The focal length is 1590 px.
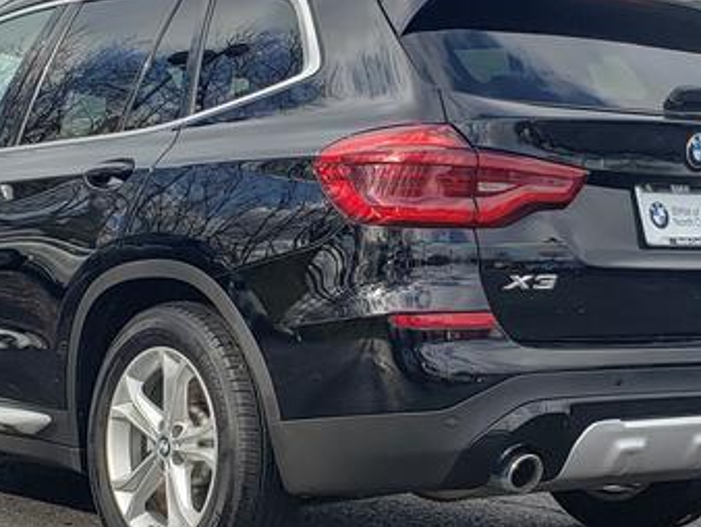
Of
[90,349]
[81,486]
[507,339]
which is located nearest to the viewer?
[507,339]

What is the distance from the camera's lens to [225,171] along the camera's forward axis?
4.35 meters

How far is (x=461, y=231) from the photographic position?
3959 millimetres

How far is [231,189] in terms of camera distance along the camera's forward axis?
4.31 m

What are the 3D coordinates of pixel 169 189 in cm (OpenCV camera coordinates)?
(-52, -21, 450)

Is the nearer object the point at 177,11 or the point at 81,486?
the point at 177,11

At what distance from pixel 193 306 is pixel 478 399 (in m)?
0.94

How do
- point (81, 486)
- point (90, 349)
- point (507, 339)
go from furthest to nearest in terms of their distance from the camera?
1. point (81, 486)
2. point (90, 349)
3. point (507, 339)

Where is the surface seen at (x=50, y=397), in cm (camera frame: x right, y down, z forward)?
(-93, 42, 490)

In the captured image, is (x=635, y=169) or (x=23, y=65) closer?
(x=635, y=169)

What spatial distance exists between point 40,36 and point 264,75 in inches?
49.4

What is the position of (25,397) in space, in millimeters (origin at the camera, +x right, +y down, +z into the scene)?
(-1030, 425, 5003)

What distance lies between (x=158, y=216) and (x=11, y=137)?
3.44 feet

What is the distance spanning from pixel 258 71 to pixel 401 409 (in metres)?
1.17

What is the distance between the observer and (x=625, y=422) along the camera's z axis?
4105mm

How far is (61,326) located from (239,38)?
1033mm

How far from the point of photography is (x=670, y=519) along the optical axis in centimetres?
544

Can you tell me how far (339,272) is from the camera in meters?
4.00

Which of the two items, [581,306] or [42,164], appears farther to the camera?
[42,164]

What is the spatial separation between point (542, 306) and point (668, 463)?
573 mm

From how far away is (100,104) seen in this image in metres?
5.02

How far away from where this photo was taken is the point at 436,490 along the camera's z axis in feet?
13.2

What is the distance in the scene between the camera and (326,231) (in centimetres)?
404
